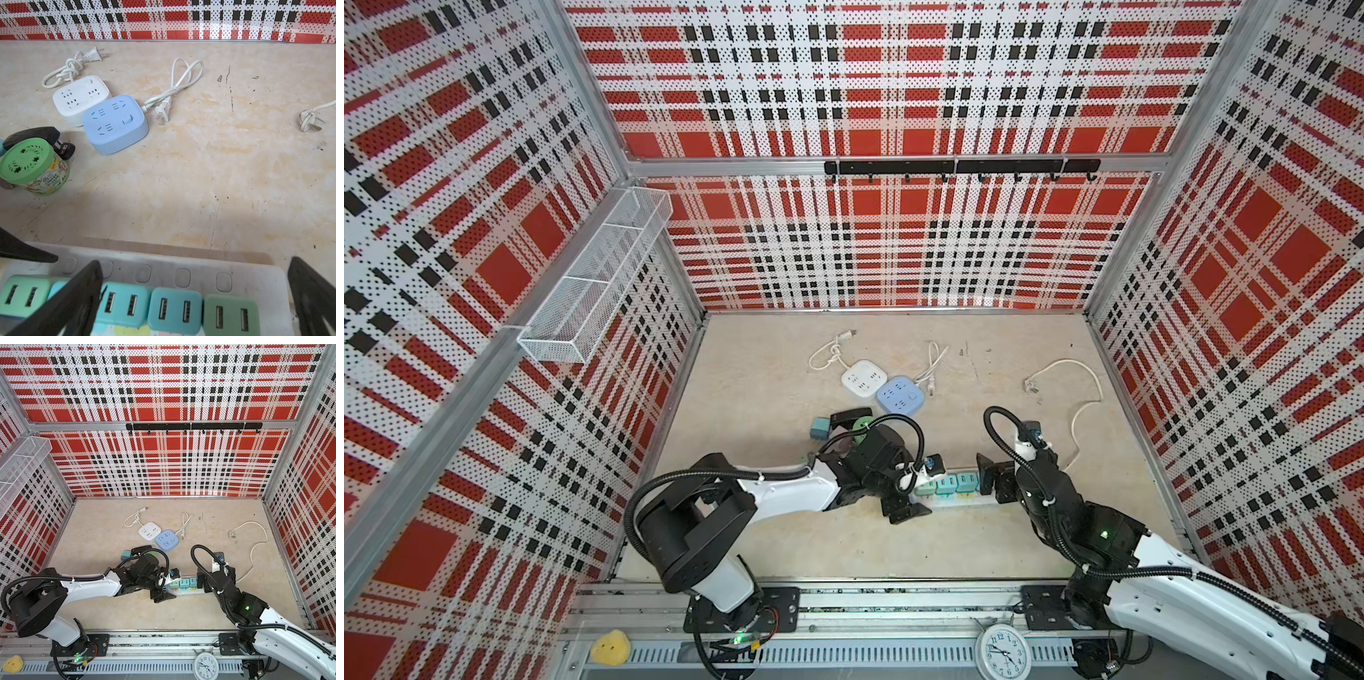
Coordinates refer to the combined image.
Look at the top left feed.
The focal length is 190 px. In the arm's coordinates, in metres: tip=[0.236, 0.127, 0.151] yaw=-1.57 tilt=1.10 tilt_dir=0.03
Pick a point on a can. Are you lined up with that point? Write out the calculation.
Can: pixel (33, 166)
Going straight down, the gripper lands at: (199, 291)
Error right in the image ≈ -0.222 m
Error up in the image ≈ 0.136 m
Image right, in the arm's axes = (cos(yaw), sin(yaw)) = (cos(-1.57), sin(-1.57)) = (0.001, -1.000)
Image up, in the arm's axes = (-sin(yaw), cos(yaw)) = (1.000, 0.001)
Move = error right · image right + error up · image up = -0.222 · (0.001, -1.000) + 0.136 · (1.000, 0.001) = (0.136, 0.222) m
Target = tip + move = (0.236, 0.127) + (0.136, 0.222) = (0.372, 0.349) m
Distance to move = √(0.136² + 0.222²) = 0.260 m
Lined up (within 0.02 m)? 0.260 ≥ 0.02, so no
